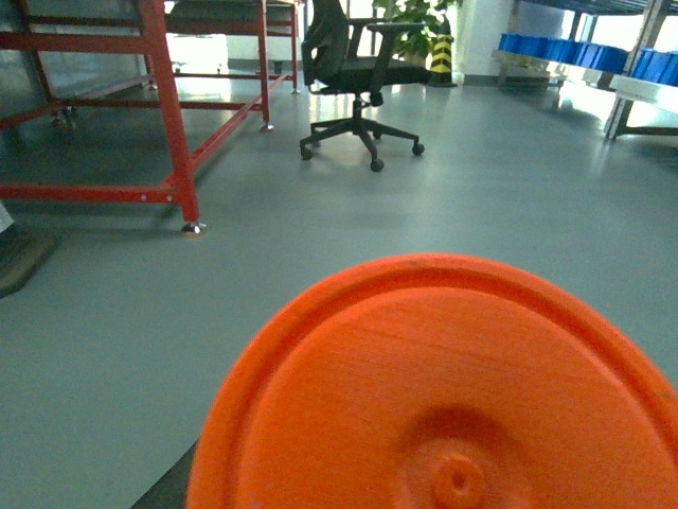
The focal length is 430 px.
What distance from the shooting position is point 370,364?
8.1 centimetres

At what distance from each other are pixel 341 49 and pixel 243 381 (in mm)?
1990

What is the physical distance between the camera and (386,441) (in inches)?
3.01

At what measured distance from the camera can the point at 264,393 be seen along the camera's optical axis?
8.0 cm

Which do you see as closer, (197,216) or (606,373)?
(606,373)

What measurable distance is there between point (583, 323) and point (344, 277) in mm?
46

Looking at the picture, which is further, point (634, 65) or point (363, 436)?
point (634, 65)

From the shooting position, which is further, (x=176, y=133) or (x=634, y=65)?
(x=634, y=65)

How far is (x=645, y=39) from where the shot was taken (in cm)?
233.4

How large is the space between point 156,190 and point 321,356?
1.400m

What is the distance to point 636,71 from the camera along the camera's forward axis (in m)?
2.255

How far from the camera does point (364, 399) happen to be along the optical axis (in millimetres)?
79

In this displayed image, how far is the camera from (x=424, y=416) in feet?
0.254

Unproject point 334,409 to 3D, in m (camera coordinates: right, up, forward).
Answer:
(-0.002, -0.027, 0.079)

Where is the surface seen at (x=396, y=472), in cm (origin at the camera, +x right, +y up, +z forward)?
(0.9, -3.7, 7.4)

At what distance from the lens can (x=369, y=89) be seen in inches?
74.83
